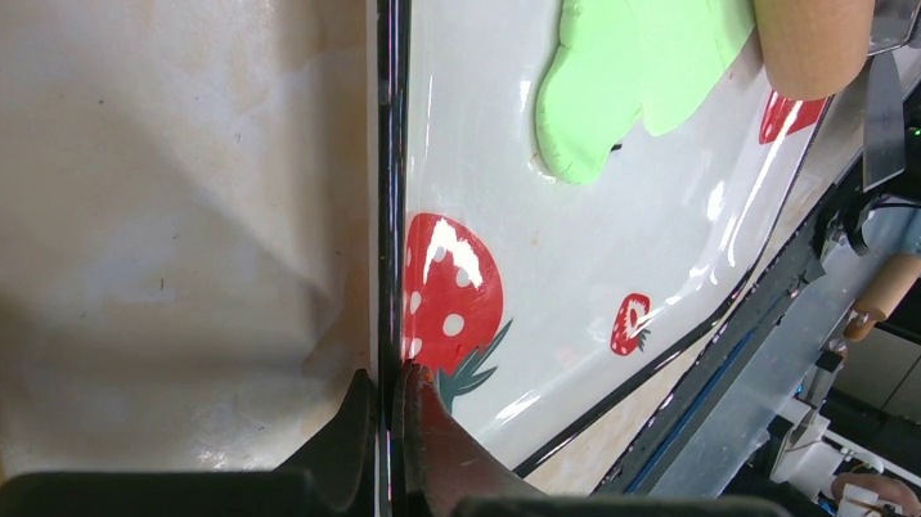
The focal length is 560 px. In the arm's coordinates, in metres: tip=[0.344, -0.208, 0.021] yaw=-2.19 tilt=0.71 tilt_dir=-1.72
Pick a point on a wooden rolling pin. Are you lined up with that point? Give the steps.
Wooden rolling pin: at (816, 31)
Going straight down, the gripper lands at: (375, 364)
Offset right in the picture ≈ 0.167 m
Offset up in the picture ≈ 0.076 m
Picture right, in the arm's axes = (cos(yaw), sin(yaw)) = (cos(-2.19), sin(-2.19)) = (-0.580, -0.814)
Picture up, in the arm's axes = (-sin(yaw), cos(yaw)) = (0.814, -0.580)
Move = offset right × picture right + offset up × picture up = 0.167 × (-0.580, -0.814) + 0.076 × (0.814, -0.580) = (-0.035, -0.180) m
Target = tip + move = (0.344, -0.208) + (-0.035, -0.180) = (0.309, -0.388) m
Length of the move = √((-0.035)² + (-0.180)²) = 0.183 m
Lined up (within 0.02 m)? 0.183 ≥ 0.02, so no
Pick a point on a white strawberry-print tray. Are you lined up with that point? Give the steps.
White strawberry-print tray: at (569, 279)
Going straight down, the gripper lands at: (375, 364)
Offset right in the picture ≈ 0.088 m
Offset up in the picture ≈ -0.004 m
Picture right, in the arm's axes = (cos(yaw), sin(yaw)) = (cos(-2.19), sin(-2.19)) = (-0.580, -0.814)
Picture up, in the arm's axes = (-sin(yaw), cos(yaw)) = (0.814, -0.580)
Move = offset right × picture right + offset up × picture up = 0.088 × (-0.580, -0.814) + (-0.004) × (0.814, -0.580) = (-0.054, -0.069) m
Target = tip + move = (0.344, -0.208) + (-0.054, -0.069) = (0.290, -0.277) m
Length of the move = √((-0.054)² + (-0.069)²) = 0.088 m
Lined up (within 0.02 m)? 0.088 ≥ 0.02, so no
